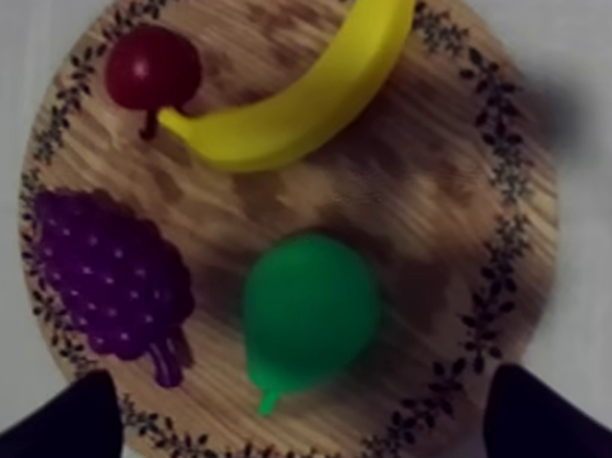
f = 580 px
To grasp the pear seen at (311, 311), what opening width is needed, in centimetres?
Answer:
6.4 cm
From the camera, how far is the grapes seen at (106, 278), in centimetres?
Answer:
26.9 cm
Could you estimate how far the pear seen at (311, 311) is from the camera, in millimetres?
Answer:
244 mm
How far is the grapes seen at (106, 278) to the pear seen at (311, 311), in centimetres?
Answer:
10.4 cm
